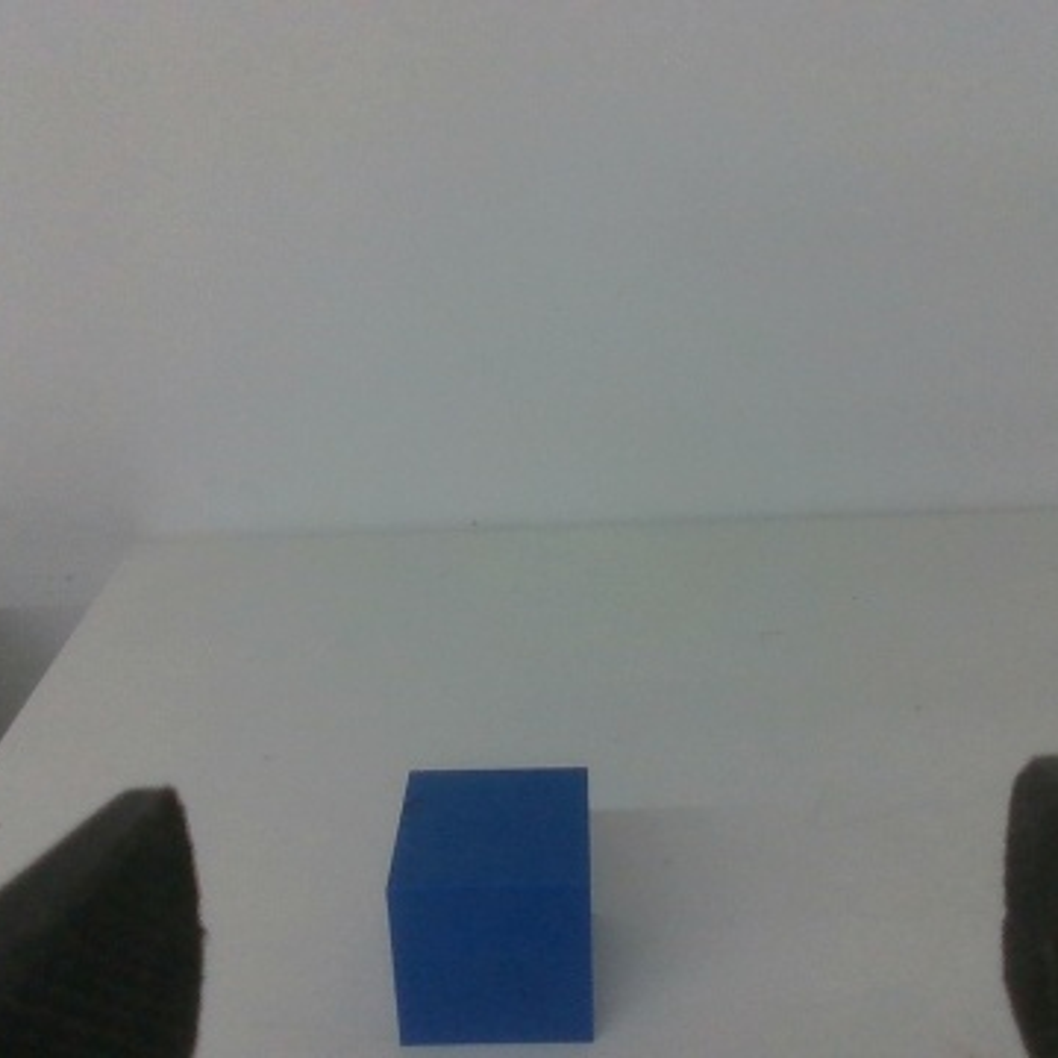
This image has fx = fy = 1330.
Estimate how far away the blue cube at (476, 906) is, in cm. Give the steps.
Physical size ≈ 4.8 cm
Endpoints: (389, 908), (589, 904)
Apparent size = √((589 − 389)² + (908 − 904)²) = 200 px
Depth = focal length × physical size / apparent size = 1330 × 4.8 / 200 = 31.9 cm
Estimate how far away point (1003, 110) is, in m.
0.576
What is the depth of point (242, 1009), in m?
0.365
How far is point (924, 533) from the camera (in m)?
0.631
